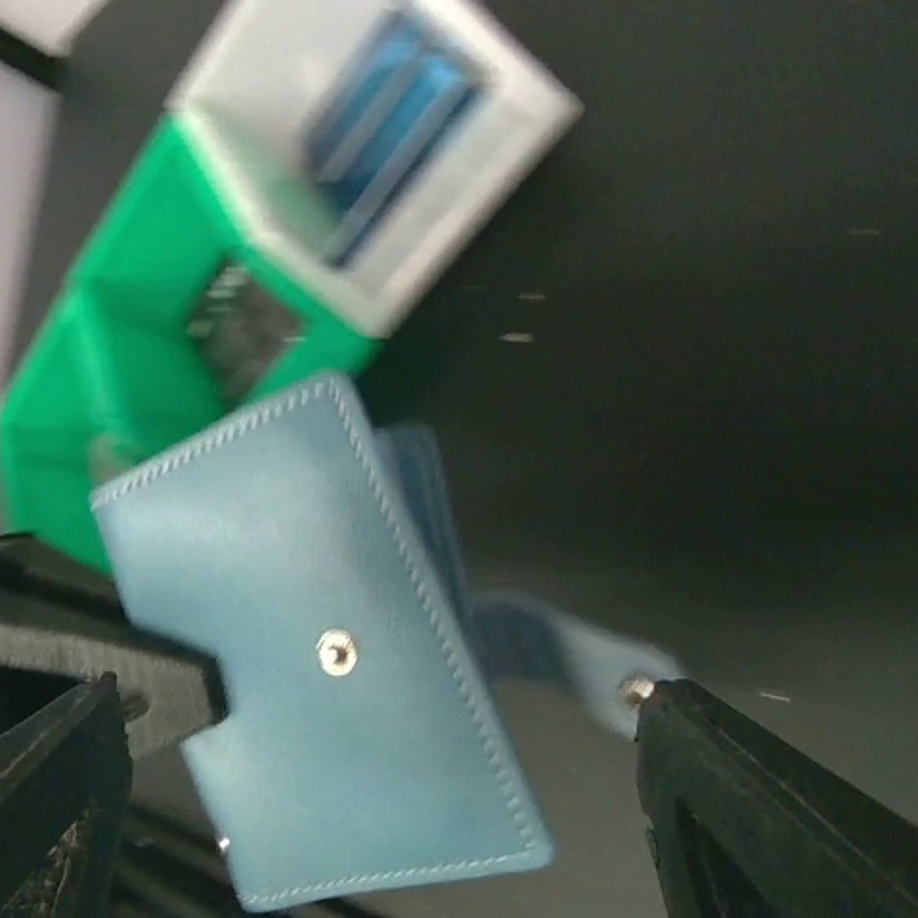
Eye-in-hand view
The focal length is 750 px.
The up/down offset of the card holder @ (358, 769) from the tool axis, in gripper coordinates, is 5 centimetres down.
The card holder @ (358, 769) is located 7 centimetres from the end effector's fingertips.
